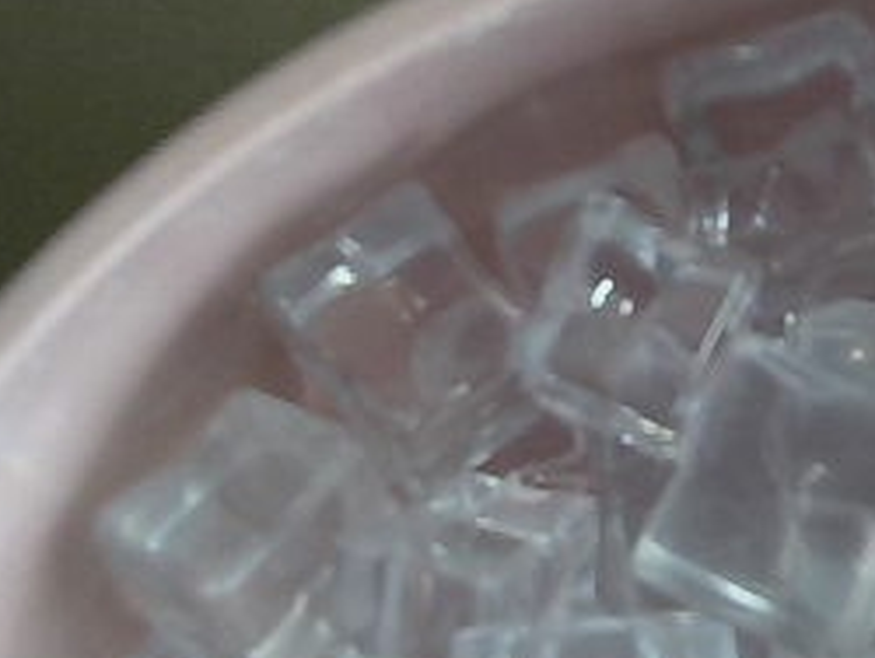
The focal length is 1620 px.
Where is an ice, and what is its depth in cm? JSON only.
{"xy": [393, 320], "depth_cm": 17.0}
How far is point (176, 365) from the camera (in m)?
0.163
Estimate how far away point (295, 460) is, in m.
0.170
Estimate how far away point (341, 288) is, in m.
0.168
